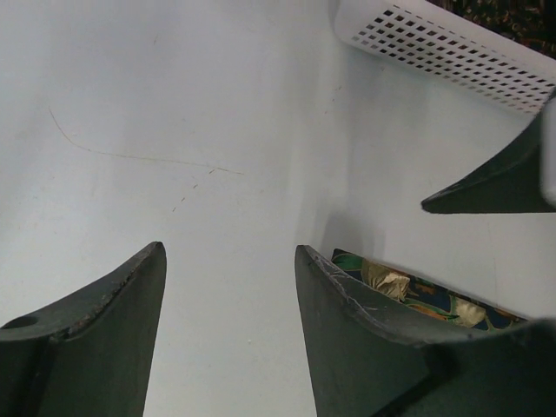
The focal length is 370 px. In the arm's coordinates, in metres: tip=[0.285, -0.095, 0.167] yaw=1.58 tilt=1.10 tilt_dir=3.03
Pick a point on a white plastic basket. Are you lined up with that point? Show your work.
White plastic basket: at (405, 30)
Going straight down, the gripper lands at: (181, 269)
Error right in the image ~ 0.174 m
Error up in the image ~ 0.197 m
Image right, in the arm's axes = (cos(yaw), sin(yaw)) = (cos(1.58), sin(1.58)) = (-0.009, 1.000)
Image up, in the arm's axes = (-sin(yaw), cos(yaw)) = (-1.000, -0.009)
Move = error right * image right + error up * image up = 0.174 * (-0.009, 1.000) + 0.197 * (-1.000, -0.009) = (-0.199, 0.172) m
Target = tip + move = (0.285, -0.095) + (-0.199, 0.172) = (0.086, 0.077) m
Length of the move = sqrt((-0.199)**2 + 0.172**2) = 0.263 m
Lined up (within 0.02 m)? 0.263 >= 0.02, so no
